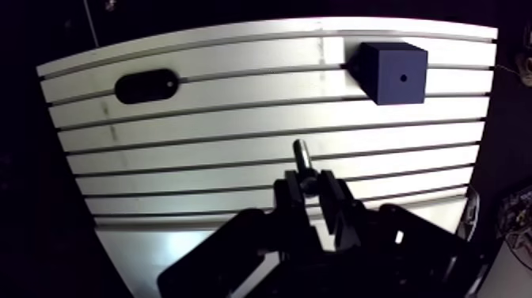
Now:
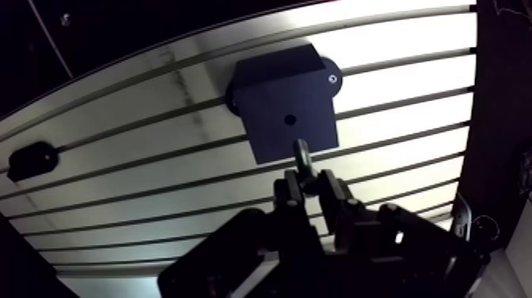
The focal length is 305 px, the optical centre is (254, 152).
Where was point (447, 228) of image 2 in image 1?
[461, 209]
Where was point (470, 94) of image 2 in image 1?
[487, 98]
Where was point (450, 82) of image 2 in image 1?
[476, 86]
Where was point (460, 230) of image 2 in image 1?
[470, 212]
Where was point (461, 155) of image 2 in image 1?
[477, 144]
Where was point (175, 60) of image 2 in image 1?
[322, 29]
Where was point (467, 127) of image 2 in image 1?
[483, 122]
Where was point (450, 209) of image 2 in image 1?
[465, 192]
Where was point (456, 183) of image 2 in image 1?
[471, 168]
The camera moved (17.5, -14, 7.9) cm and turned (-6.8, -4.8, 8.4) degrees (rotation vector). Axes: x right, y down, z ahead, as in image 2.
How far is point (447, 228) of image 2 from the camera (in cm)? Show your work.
In image 1: (461, 209)
Lens distortion: too large to triangulate
Depth ≈ 42.3 cm
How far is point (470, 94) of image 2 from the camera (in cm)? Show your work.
In image 1: (487, 98)
Lens distortion: too large to triangulate
Depth ≈ 29.7 cm
